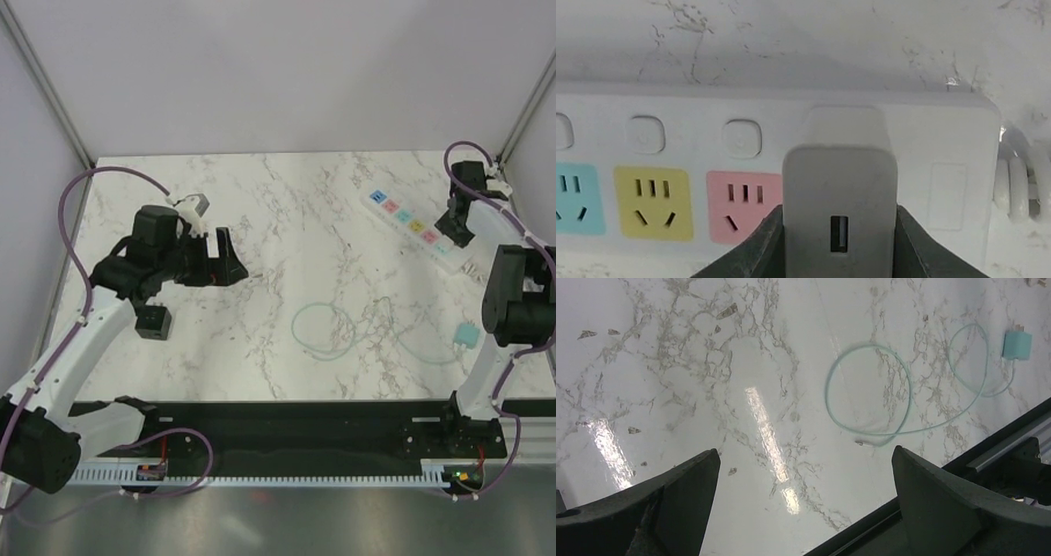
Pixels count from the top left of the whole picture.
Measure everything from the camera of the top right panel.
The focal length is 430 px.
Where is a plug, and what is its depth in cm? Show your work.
Pixel: (838, 209)
Edge pixels: (783, 211), (896, 211)
Size in pixels = 896 - 783 = 113 px
Real size ~ 3.3 cm
Distance from the camera = focal length * real size / size in pixels = 430 * 3.3 / 113 = 12.6 cm
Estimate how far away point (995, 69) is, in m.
0.187
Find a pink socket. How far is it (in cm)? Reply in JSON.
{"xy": [743, 206], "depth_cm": 18.7}
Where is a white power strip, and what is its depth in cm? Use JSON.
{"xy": [958, 177], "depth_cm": 18.2}
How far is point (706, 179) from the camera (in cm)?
18.5
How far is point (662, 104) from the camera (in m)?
0.177
